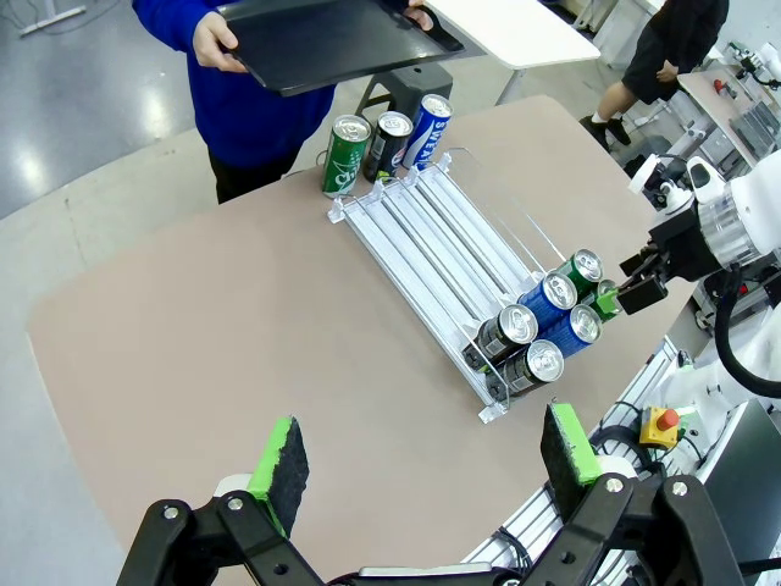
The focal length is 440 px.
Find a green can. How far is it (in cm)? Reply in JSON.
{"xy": [350, 131], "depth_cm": 56.2}
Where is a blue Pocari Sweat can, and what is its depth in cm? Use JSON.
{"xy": [576, 330], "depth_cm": 50.9}
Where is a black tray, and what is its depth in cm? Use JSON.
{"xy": [299, 45], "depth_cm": 57.1}
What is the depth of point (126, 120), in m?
1.660
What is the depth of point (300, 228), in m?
0.630
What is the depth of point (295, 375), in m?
0.542
